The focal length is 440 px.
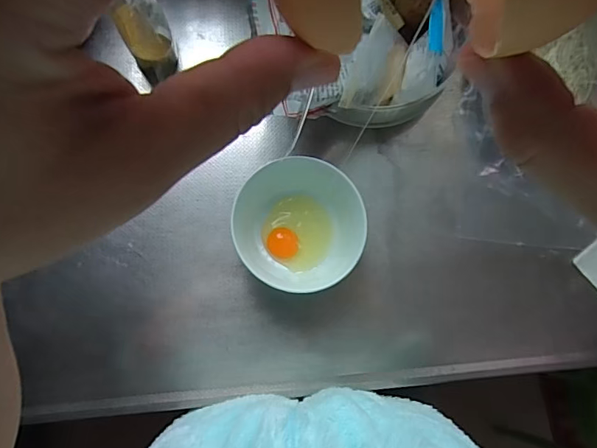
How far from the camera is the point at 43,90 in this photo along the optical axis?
0.270 ft

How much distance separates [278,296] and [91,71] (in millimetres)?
488

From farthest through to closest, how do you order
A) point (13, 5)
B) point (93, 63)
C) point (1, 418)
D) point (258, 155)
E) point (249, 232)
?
point (258, 155)
point (249, 232)
point (1, 418)
point (93, 63)
point (13, 5)

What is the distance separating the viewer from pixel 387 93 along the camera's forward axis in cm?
55.8

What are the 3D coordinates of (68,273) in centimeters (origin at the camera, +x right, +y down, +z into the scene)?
(-27.7, 6.0, 53.3)

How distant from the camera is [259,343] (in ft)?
1.818

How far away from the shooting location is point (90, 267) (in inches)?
21.23

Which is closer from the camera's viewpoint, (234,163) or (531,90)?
(531,90)

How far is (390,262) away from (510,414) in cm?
102.4

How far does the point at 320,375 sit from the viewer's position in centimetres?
55.0

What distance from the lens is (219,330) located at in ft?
1.815

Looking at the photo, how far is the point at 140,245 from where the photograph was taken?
0.554 m

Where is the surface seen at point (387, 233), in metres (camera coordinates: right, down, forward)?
(0.114, 0.013, 0.570)

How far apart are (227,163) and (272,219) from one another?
0.095 meters

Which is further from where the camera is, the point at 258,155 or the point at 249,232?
the point at 258,155

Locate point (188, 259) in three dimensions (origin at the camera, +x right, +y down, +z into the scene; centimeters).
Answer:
(-14.0, 4.5, 56.3)

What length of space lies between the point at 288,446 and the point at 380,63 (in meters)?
0.415

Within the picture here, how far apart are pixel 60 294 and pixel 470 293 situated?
511 mm

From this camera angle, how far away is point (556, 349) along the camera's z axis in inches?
21.88

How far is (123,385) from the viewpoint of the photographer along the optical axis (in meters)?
0.529

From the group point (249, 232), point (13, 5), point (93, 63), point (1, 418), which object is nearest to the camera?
point (13, 5)

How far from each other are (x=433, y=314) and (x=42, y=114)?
554 millimetres
